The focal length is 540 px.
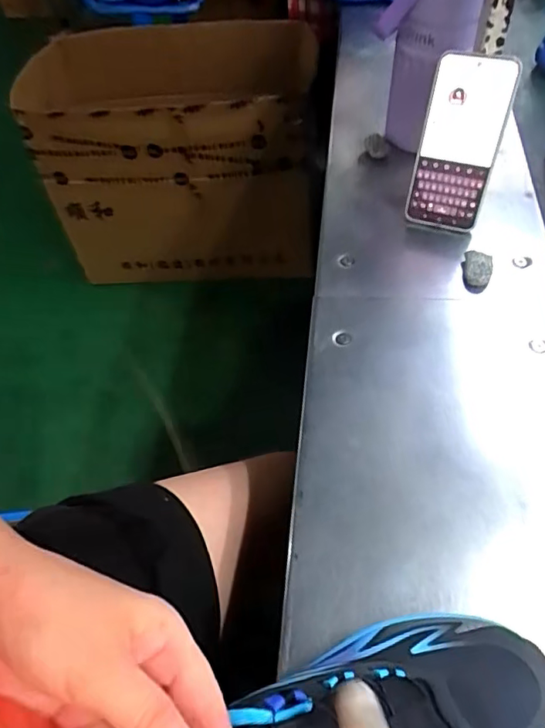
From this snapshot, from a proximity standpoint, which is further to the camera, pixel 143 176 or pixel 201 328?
pixel 201 328

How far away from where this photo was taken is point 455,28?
0.547 metres

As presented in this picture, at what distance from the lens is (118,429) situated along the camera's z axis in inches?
55.32

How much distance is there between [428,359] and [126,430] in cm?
107.3

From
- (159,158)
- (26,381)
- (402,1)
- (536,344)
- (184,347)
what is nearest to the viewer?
(536,344)

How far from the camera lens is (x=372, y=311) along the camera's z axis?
1.709 ft

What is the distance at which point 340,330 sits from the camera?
19.93 inches

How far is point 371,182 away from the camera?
65.4 cm

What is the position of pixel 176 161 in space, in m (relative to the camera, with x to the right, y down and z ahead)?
(-0.222, -0.467, 1.242)

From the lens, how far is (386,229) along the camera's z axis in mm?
595

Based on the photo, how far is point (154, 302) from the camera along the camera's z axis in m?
1.638

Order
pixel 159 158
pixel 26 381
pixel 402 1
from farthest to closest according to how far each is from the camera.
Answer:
pixel 26 381
pixel 159 158
pixel 402 1

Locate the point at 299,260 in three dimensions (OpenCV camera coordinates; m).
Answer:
(0.077, -0.288, 1.500)

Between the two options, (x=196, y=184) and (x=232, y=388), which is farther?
(x=232, y=388)

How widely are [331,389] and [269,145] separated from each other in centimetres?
89.2

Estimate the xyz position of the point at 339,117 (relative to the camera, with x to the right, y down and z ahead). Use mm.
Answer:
(92, -338, 737)

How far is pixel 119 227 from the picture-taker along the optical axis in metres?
1.435

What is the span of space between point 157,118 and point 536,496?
106.5cm

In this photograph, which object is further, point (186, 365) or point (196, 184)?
point (186, 365)

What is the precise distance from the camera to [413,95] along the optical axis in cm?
61.5

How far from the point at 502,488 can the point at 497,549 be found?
0.048 m

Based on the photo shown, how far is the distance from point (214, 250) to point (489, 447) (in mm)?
1170

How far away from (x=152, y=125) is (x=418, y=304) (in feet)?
2.911
